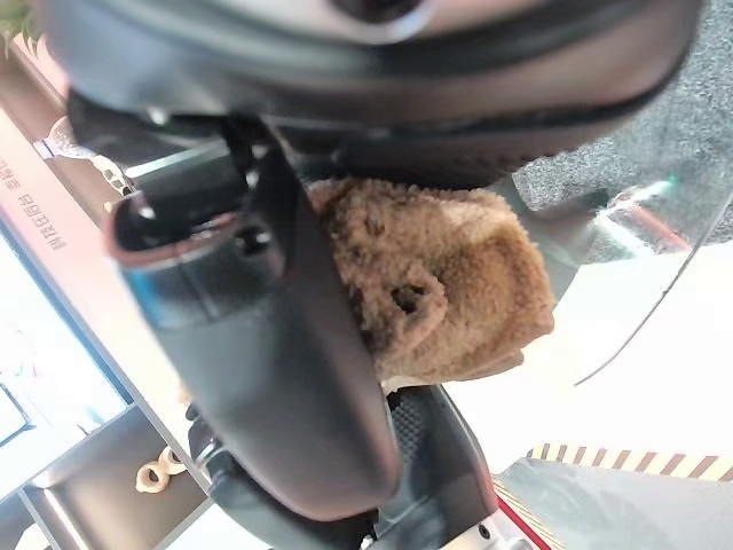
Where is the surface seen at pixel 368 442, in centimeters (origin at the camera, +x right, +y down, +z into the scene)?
(0.1, 4.0, 8.8)

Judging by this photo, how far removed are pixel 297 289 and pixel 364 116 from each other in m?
0.031

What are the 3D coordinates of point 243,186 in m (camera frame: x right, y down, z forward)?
(-0.020, -0.016, 0.057)

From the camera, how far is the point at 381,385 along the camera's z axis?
9.3 cm

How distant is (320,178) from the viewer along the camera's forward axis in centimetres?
7.7

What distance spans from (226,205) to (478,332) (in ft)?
0.201

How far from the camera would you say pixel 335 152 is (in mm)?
66

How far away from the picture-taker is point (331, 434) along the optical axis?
0.265 ft

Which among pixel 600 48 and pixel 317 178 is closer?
pixel 600 48

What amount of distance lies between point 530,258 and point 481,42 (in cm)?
5.0

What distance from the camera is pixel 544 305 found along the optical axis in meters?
0.082

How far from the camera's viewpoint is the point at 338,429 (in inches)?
3.15

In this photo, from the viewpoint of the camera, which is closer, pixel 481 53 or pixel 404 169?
pixel 481 53

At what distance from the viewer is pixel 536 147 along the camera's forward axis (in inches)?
2.42

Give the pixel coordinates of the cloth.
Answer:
(459, 281)

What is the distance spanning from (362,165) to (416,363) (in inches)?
1.91

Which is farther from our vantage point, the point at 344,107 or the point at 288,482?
the point at 288,482

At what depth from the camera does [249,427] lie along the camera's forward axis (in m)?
0.074
